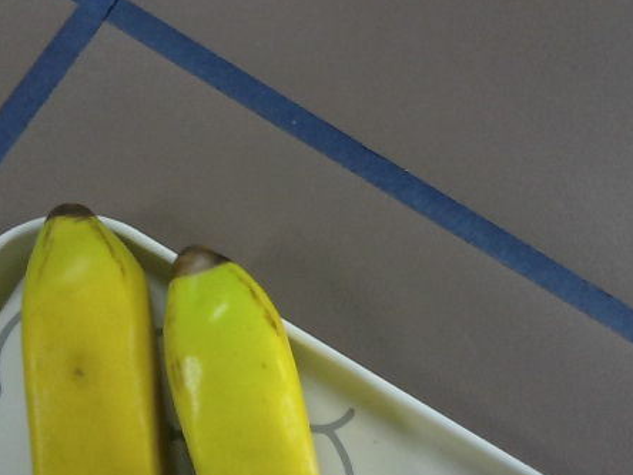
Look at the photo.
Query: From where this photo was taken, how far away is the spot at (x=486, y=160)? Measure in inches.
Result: 8.5 in
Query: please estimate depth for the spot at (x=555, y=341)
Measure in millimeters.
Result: 211 mm
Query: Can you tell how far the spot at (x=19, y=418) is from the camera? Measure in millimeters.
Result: 186 mm
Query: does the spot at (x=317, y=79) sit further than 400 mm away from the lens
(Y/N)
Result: N
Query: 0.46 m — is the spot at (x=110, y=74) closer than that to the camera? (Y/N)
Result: Y
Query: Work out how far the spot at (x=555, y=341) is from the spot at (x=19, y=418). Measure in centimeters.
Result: 16.1 cm
